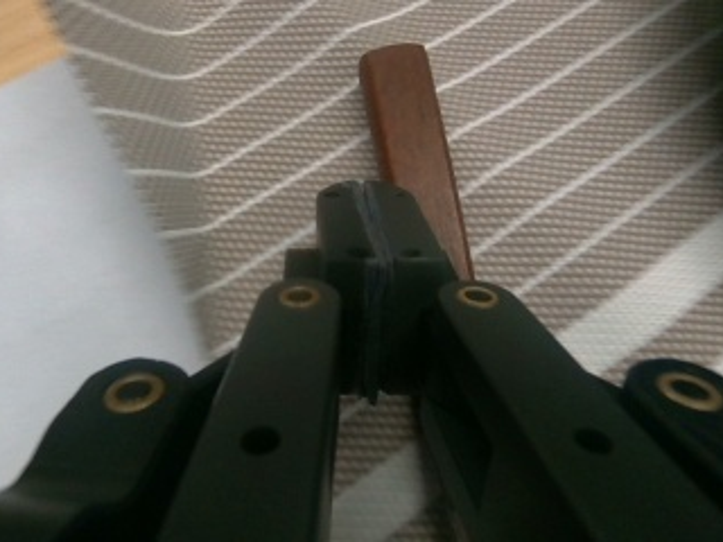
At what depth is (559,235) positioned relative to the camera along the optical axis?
114 millimetres

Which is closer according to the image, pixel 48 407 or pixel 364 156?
pixel 48 407

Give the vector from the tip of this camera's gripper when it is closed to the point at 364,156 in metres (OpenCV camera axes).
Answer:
(0.003, -0.022, 0.008)

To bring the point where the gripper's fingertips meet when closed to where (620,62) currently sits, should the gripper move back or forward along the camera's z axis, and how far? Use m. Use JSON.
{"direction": "forward", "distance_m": 0.022}

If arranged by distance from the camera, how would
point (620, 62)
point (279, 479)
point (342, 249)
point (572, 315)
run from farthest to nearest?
point (620, 62), point (572, 315), point (342, 249), point (279, 479)

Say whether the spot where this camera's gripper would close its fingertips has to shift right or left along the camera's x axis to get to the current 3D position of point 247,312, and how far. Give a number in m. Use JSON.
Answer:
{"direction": "left", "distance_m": 0.022}

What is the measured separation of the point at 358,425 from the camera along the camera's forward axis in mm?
99

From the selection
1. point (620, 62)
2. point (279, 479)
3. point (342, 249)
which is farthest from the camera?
point (620, 62)

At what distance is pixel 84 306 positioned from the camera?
10.2cm

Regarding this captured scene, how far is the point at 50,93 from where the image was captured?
4.55 inches

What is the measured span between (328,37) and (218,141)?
0.130 feet

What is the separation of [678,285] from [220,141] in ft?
0.358

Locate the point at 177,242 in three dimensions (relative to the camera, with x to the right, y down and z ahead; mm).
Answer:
(-36, -6, 93)

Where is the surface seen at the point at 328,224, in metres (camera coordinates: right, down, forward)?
(-0.006, -0.008, 0.089)

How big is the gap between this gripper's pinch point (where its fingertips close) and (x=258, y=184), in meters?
0.027

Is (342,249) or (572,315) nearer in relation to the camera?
(342,249)

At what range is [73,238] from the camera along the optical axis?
0.106 meters

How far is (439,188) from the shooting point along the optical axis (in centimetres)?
10.2

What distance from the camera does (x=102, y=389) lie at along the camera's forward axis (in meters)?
0.059

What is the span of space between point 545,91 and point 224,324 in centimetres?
9.6

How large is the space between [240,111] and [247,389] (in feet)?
0.268

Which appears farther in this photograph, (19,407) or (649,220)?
(649,220)

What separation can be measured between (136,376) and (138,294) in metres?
0.046

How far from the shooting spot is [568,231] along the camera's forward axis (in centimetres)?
11.4

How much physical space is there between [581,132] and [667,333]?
0.050 metres

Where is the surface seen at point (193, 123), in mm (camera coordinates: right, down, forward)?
(-41, -36, 115)

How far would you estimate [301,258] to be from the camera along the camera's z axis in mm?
86
